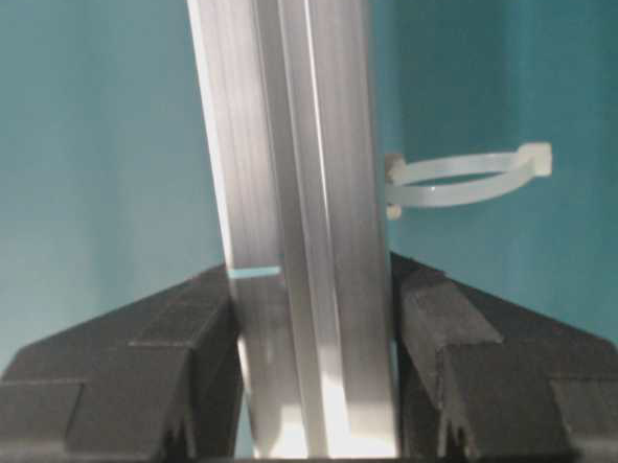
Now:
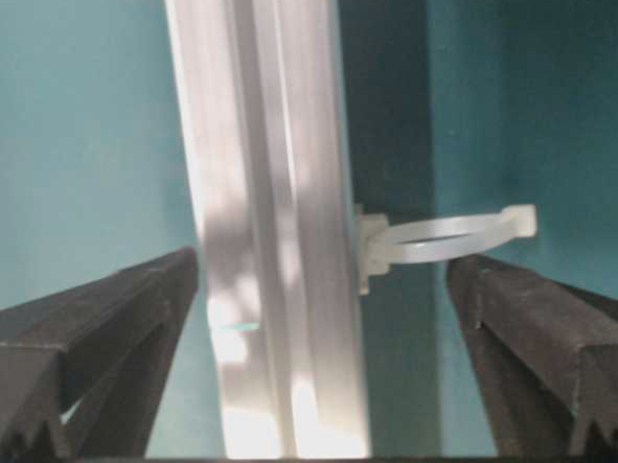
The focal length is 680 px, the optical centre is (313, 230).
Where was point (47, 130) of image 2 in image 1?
[129, 94]
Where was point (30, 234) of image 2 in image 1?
[116, 156]
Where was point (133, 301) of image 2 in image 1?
on the gripper
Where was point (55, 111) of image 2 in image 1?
[134, 83]
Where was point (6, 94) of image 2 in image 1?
[106, 73]
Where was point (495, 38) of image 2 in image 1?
[387, 46]
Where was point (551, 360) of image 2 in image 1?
on the gripper
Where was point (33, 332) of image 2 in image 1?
on the gripper
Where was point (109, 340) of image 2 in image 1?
on the gripper
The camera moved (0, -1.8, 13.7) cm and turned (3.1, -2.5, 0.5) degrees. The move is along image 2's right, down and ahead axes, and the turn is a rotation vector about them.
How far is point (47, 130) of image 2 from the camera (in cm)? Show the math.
In image 1: (129, 94)
Lens distortion: small
With the camera's turn undone = (129, 94) rotated by (-3.1, 2.5, -0.5) degrees = (161, 135)
Disparity in x = 161 - 47 = 114 px
Pixels from centre = 161 - 313 = -152 px
Depth = (focal length × move right - pixels from centre × move ahead) / disparity = (680 × 0 - (-152) × 13.7) / 114 = (0 - (-2082.4)) / 114 = 2082.4 / 114 = 18.3 cm
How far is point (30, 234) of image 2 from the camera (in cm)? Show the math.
In image 1: (116, 156)
Lens distortion: small
With the camera's turn undone = (116, 156) rotated by (-3.1, 2.5, -0.5) degrees = (148, 195)
Disparity in x = 148 - 30 = 118 px
Pixels from centre = 148 - 313 = -165 px
Depth = (focal length × move right - pixels from centre × move ahead) / disparity = (680 × 0 - (-165) × 13.7) / 118 = (0 - (-2260.5)) / 118 = 2260.5 / 118 = 19.2 cm
